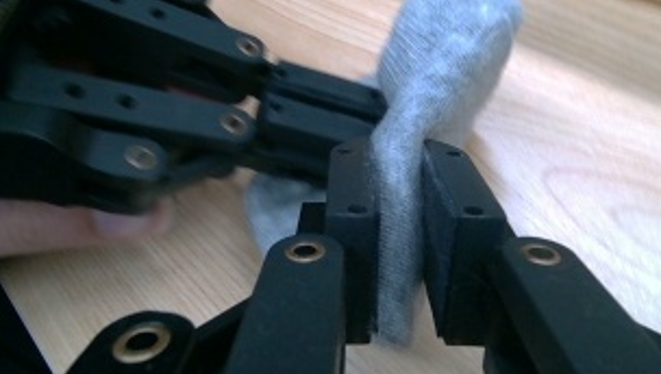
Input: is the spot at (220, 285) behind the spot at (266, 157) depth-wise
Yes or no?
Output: Yes.
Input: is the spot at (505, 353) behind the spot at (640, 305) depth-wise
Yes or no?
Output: No.
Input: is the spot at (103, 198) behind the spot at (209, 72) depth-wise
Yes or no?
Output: No.
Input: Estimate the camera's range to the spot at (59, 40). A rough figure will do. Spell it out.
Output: Twelve centimetres.
